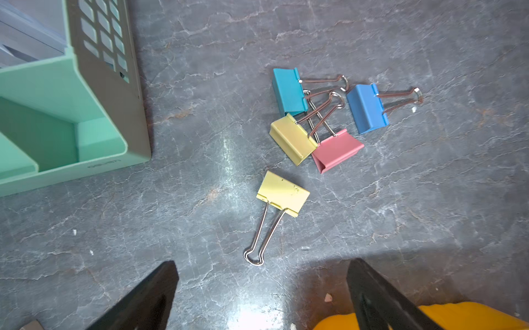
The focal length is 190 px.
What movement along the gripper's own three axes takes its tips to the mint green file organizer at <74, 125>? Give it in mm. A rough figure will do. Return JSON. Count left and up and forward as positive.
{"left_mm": 222, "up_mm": 27, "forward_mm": 151}
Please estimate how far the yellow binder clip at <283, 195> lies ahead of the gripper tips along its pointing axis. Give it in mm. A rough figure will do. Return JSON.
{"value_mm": 105}
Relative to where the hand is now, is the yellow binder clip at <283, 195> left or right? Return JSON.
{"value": "right"}
